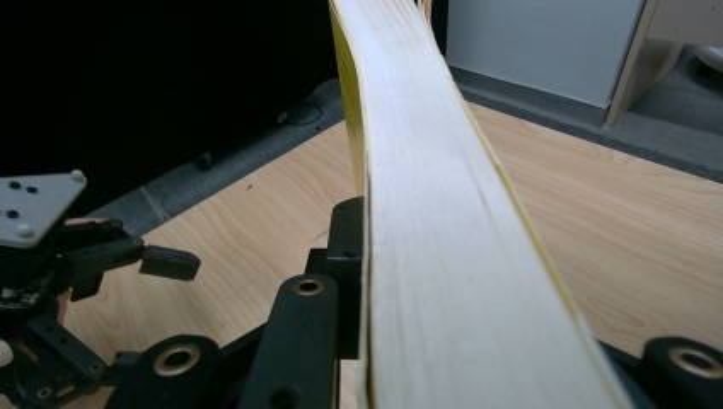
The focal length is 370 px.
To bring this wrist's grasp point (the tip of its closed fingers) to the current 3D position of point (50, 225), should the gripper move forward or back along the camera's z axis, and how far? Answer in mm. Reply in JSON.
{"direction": "forward", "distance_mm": 85}

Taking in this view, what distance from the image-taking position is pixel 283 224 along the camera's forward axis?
377 mm

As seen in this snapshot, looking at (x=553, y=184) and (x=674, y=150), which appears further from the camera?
(x=674, y=150)

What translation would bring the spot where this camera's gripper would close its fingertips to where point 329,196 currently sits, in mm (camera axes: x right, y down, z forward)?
(-41, -14, 284)

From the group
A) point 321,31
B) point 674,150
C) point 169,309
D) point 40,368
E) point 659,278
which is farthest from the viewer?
point 321,31

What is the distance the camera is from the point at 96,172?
1.18 meters

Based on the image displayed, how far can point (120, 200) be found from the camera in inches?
57.23

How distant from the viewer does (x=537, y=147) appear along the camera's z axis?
1.337 ft

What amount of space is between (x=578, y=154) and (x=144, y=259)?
41.8 cm

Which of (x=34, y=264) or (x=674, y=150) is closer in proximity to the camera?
(x=34, y=264)

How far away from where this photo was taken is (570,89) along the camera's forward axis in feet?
4.57

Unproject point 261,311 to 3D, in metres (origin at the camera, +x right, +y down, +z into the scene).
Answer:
(-0.081, 0.088, 0.306)

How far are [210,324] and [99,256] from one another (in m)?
0.10

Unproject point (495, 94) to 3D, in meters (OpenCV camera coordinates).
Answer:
(0.582, -0.474, 1.593)

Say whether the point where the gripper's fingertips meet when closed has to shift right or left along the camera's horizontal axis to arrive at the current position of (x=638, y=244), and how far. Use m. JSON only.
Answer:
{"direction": "right", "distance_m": 0.217}

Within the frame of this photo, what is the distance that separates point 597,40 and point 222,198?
1.38 meters

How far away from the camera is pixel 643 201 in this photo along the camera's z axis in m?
0.33

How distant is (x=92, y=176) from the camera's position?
3.873 feet

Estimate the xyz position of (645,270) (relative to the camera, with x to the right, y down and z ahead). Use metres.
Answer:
(0.218, 0.051, 0.281)

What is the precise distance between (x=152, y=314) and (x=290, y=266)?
12.5 cm

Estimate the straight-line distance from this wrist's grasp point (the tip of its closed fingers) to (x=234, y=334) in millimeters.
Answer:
232

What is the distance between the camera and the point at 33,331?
0.19 metres

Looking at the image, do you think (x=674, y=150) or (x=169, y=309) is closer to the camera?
(x=169, y=309)

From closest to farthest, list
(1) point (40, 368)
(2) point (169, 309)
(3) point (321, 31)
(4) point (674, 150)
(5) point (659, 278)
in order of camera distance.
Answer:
(1) point (40, 368), (5) point (659, 278), (2) point (169, 309), (4) point (674, 150), (3) point (321, 31)

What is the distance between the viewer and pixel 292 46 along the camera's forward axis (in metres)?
1.42

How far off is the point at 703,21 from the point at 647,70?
305 mm

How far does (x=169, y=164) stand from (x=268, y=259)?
1193 mm
